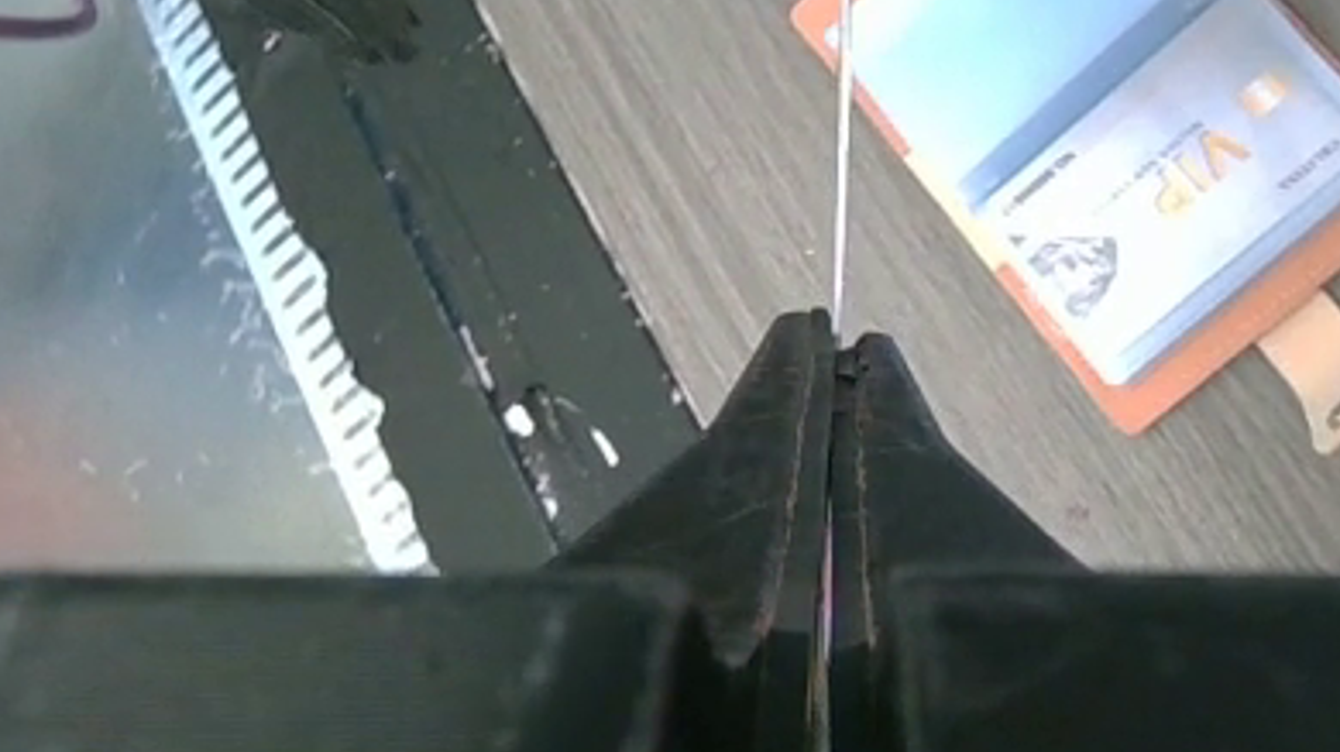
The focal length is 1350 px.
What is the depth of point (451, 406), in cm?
44.0
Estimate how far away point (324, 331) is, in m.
0.466
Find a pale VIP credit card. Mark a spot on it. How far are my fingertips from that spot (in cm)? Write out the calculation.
Where the fingertips would meet: pixel (832, 353), depth ≈ 14.9 cm
Pale VIP credit card: pixel (1231, 142), depth ≈ 34.6 cm
Ahead = object depth - fingertip depth = 34.6 - 14.9 = 19.7 cm
Right of the fingertips ≈ 9.9 cm
Down from the fingertips ≈ -3.0 cm
Total distance = √(ahead² + right² + down²) = √(19.7² + 9.9² + (-3.0)²) = 22.3 cm
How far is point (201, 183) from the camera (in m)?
0.498
